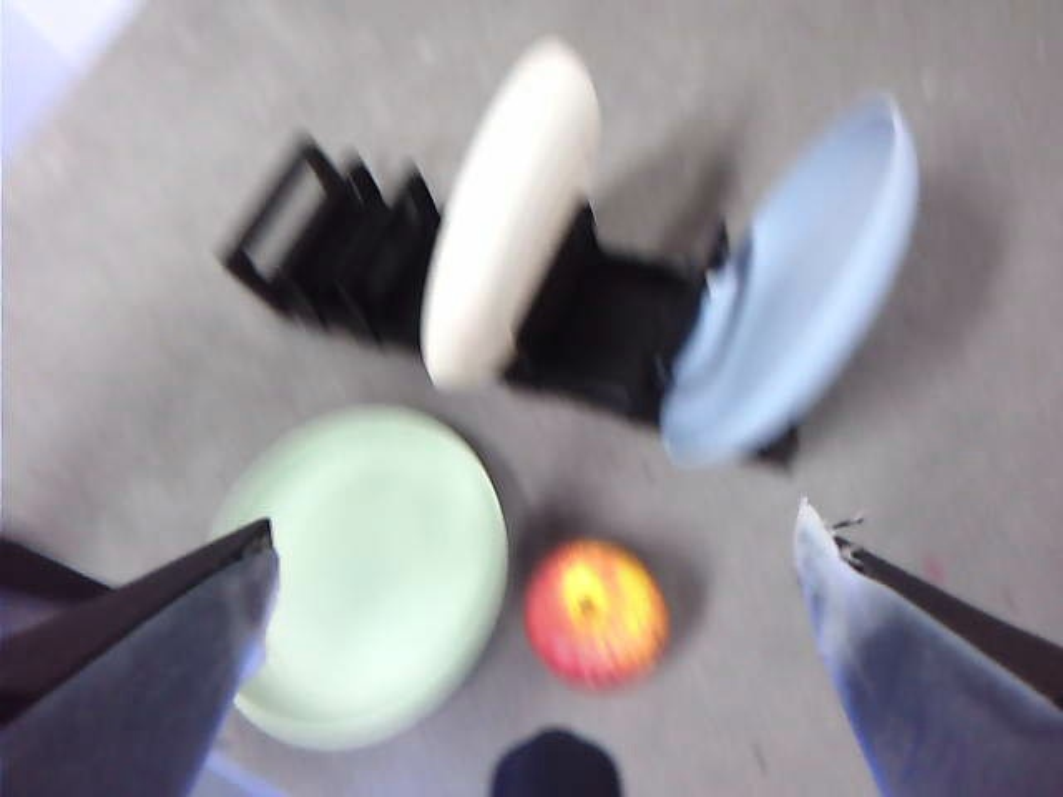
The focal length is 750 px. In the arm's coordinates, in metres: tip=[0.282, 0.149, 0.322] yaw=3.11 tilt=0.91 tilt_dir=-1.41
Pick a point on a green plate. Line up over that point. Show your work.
Green plate: pixel (377, 498)
Going straight down, the gripper lands at: (678, 726)
Gap right in the picture ≈ -0.185 m
Gap up in the picture ≈ 0.140 m
Picture right, in the arm's axes = (cos(yaw), sin(yaw)) = (cos(3.11), sin(3.11)) = (-1.000, 0.032)
Picture up, in the arm's axes = (-sin(yaw), cos(yaw)) = (-0.032, -1.000)
Move = gap right × picture right + gap up × picture up = -0.185 × (-1.000, 0.032) + 0.140 × (-0.032, -1.000) = (0.181, -0.146) m
New position = tip + move = (0.282, 0.149) + (0.181, -0.146) = (0.463, 0.003) m
Length of the move = √(0.181² + (-0.146)²) = 0.233 m
Lined up already (within 0.02 m)? 0.233 ≥ 0.02, so no
